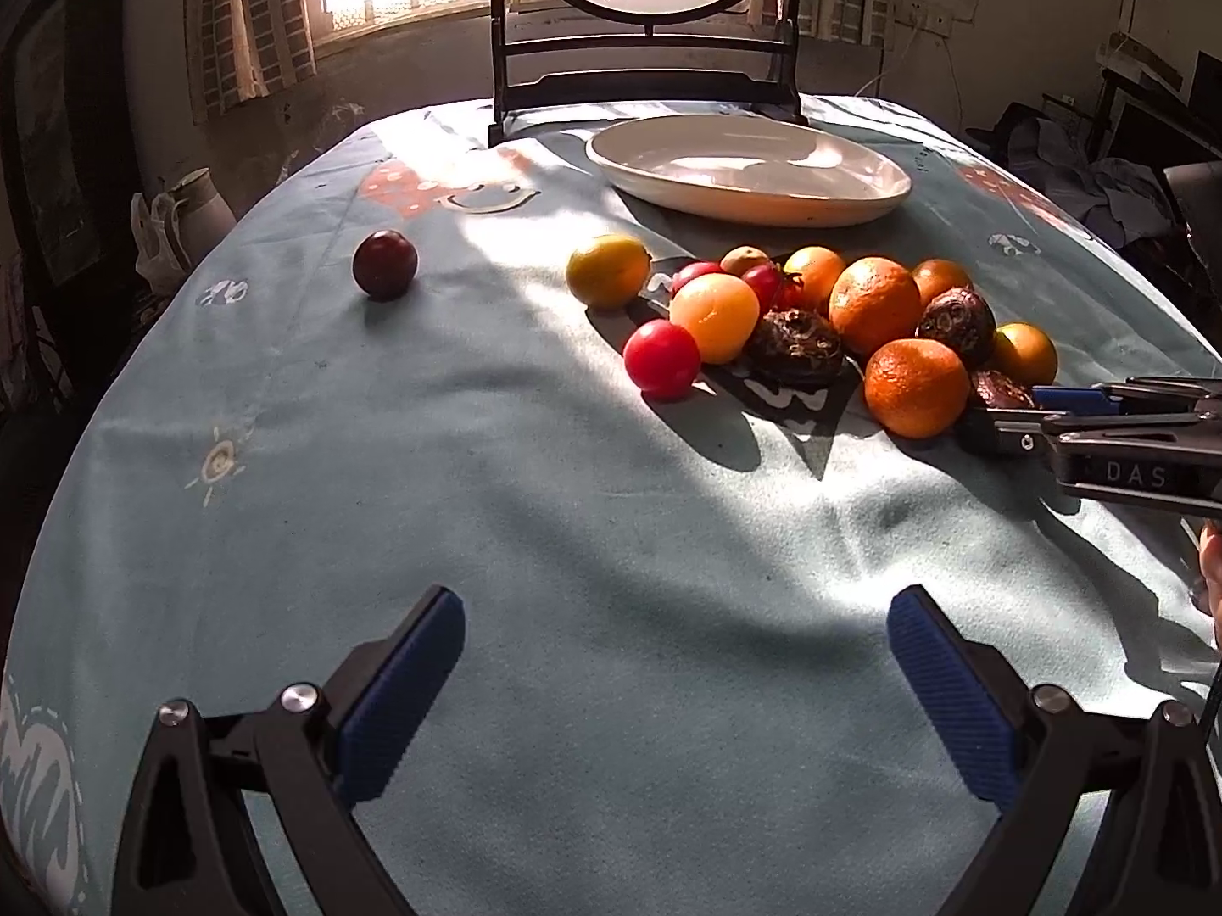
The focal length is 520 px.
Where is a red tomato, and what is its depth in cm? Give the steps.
Location: (663, 362)
Edges: (630, 338), (694, 380)
Size in the image = √((694 - 630)² + (380 - 338)²) = 77 px
Physical size ≈ 3.0 cm
Depth = focal length · physical size / size in the image = 520 · 3.0 / 77 = 20.3 cm
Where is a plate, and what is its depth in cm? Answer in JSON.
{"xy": [761, 171], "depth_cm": 40.7}
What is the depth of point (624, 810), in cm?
10.9
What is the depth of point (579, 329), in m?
0.24
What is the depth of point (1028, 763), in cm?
5.4
